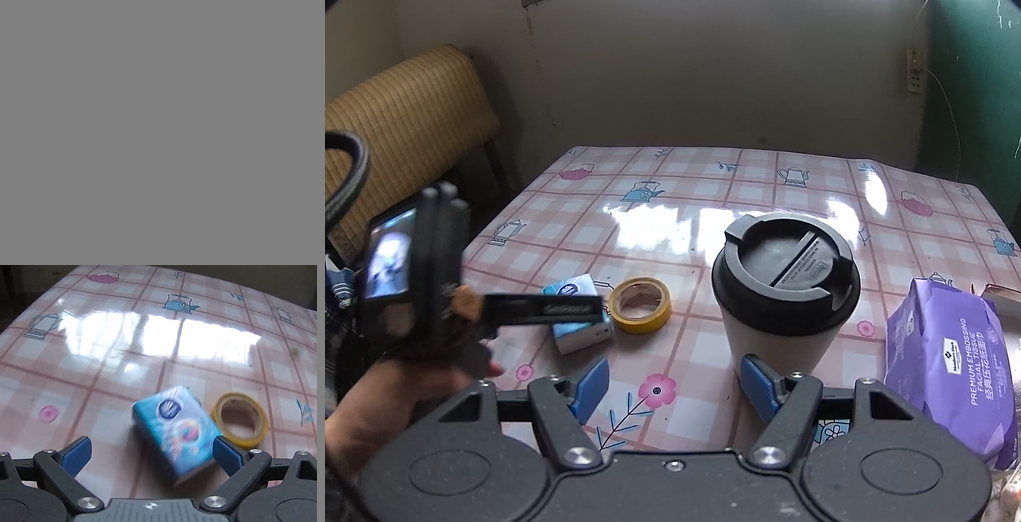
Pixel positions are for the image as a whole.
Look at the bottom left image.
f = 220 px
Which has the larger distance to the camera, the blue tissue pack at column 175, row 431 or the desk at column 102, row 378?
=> The desk.
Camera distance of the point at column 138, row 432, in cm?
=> 18.7 centimetres.
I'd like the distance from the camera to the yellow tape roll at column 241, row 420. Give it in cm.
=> 20.3 centimetres.
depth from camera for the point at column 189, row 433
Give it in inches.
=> 6.4 inches.
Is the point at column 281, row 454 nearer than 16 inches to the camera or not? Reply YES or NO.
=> YES.
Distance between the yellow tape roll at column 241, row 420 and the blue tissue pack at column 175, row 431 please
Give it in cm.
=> 8.1 centimetres.
